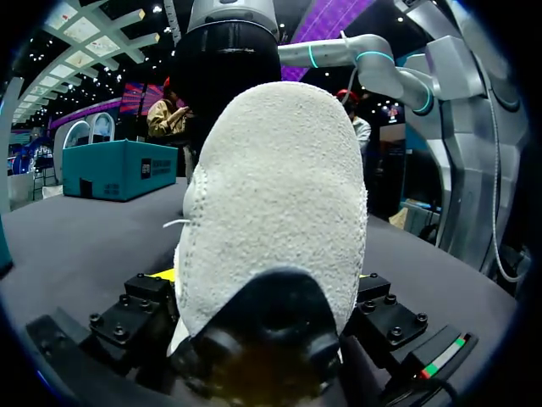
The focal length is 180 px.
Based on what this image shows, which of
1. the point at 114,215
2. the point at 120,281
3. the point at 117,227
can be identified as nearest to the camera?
the point at 120,281

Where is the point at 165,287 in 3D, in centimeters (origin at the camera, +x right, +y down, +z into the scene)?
(-4.4, 3.7, 6.5)

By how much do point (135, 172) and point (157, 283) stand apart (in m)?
0.415

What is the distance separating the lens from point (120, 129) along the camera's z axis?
3.548 metres

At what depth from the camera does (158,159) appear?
481 millimetres

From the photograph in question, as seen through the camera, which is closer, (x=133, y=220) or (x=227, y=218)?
(x=227, y=218)

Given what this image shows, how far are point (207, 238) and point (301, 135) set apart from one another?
4.5 centimetres

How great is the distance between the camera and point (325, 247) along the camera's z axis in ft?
0.167

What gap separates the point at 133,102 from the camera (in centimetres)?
358.9

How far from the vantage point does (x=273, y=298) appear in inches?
1.76

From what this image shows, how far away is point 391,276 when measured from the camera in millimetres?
148

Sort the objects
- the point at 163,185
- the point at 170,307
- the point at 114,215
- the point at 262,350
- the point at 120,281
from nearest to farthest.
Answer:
the point at 262,350
the point at 170,307
the point at 120,281
the point at 114,215
the point at 163,185

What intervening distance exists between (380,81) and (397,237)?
41.7 cm

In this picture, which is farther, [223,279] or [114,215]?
[114,215]

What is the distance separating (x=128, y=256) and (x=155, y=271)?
0.149 ft

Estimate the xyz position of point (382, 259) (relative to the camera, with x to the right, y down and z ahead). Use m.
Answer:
(0.153, 0.073, 0.190)

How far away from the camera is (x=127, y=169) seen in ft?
1.042

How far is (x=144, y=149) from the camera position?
0.382m

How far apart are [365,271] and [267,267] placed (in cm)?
16.8

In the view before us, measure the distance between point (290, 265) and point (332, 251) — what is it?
14 millimetres

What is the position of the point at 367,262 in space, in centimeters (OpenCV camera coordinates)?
(12.4, 7.2, 18.3)

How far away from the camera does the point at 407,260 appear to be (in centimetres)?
18.0

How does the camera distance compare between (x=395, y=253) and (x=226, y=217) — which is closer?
(x=226, y=217)
